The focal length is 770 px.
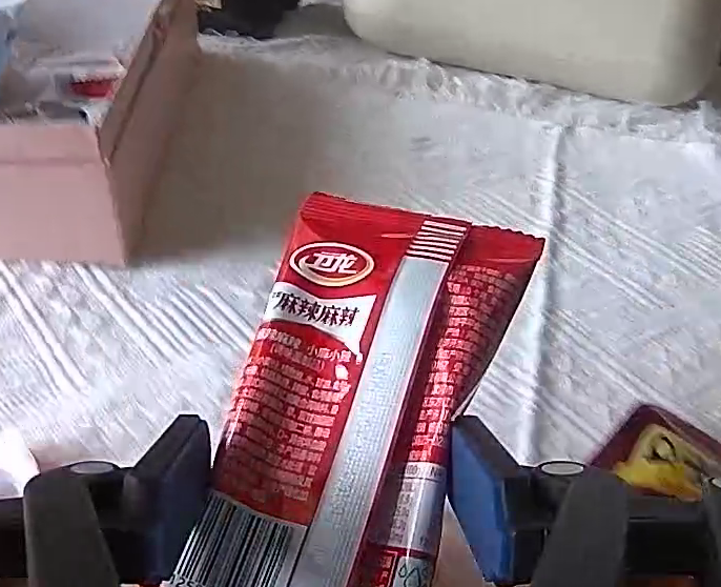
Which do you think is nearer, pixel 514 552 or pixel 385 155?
pixel 514 552

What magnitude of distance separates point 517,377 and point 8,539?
229mm

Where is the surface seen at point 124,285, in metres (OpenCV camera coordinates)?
(-0.097, -0.003, 0.314)

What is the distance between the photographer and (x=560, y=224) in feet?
1.179

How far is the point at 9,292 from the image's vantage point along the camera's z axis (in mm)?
304

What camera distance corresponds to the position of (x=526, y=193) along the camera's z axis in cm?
37.5

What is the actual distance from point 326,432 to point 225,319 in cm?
18.2

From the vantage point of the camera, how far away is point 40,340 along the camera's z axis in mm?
289

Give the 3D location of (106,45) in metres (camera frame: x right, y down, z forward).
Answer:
(-0.157, -0.153, 0.453)

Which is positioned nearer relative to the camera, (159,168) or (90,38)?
(159,168)

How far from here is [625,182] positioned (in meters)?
0.388

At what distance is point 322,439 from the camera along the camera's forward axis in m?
0.128

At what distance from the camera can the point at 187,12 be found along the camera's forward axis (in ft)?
1.370

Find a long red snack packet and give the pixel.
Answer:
(368, 357)

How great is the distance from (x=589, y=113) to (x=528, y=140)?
0.176 feet

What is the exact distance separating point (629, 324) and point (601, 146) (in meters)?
0.135

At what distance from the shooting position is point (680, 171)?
0.398m

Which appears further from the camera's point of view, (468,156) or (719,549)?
(468,156)
